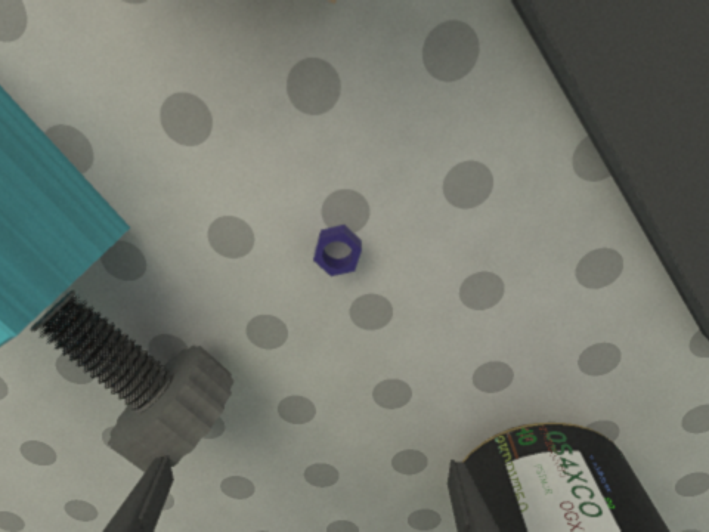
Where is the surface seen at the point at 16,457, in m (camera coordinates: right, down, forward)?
(-0.135, 0.077, 0.190)

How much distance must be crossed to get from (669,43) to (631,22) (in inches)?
0.42

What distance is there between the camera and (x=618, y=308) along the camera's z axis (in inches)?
6.18

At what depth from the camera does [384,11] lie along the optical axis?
118mm

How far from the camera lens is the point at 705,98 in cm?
11.9

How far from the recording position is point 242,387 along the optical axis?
173 mm

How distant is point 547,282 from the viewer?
0.15m

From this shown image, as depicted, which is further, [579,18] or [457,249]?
[457,249]

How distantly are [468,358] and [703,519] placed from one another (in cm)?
13.4

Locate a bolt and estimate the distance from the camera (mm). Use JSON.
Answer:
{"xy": [142, 383], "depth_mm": 141}

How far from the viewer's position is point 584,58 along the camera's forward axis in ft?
0.38

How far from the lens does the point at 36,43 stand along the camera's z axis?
121mm

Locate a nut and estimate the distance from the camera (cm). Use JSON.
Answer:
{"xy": [337, 263], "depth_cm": 14.5}

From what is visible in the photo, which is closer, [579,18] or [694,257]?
[579,18]

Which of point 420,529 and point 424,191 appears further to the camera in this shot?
point 420,529

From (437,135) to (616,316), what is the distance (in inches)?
3.35

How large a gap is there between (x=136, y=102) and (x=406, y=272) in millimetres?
90

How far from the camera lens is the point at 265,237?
0.14 meters

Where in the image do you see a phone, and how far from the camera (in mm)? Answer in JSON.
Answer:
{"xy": [702, 144], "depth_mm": 125}

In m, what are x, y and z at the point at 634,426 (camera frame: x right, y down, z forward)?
(0.102, 0.059, 0.180)
